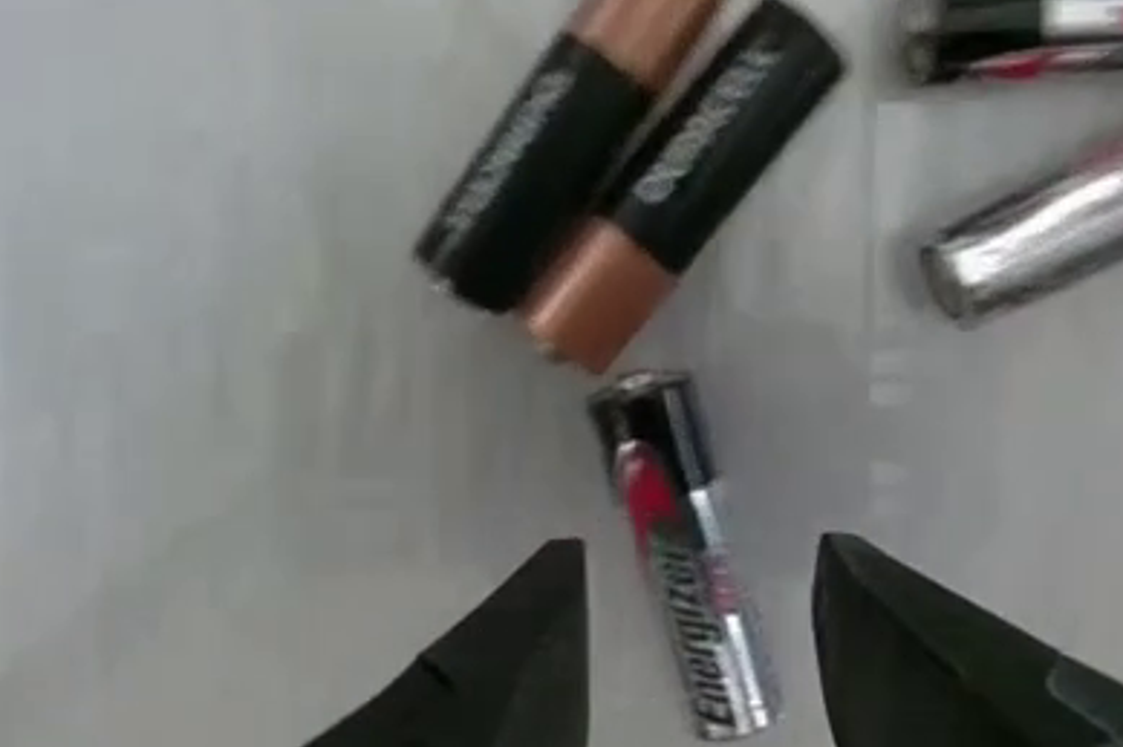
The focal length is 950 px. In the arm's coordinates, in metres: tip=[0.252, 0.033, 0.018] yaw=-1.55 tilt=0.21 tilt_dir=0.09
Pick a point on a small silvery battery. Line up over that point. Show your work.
Small silvery battery: at (691, 592)
Where the gripper would land: (700, 567)
Gap right in the picture ≈ -0.001 m
Gap up in the picture ≈ -0.004 m
Picture right, in the arm's axes = (cos(yaw), sin(yaw)) = (cos(-1.55), sin(-1.55)) = (0.021, -1.000)
Picture up, in the arm's axes = (-sin(yaw), cos(yaw)) = (1.000, 0.021)
Move = gap right × picture right + gap up × picture up = -0.001 × (0.021, -1.000) + (-0.004) × (1.000, 0.021) = (-0.004, 0.001) m
Goal = tip + move = (0.252, 0.033) + (-0.004, 0.001) = (0.248, 0.034) m
Length of the move = √((-0.004)² + 0.001²) = 0.004 m
Lined up to begin with (within 0.02 m)? 0.004 < 0.02, so yes
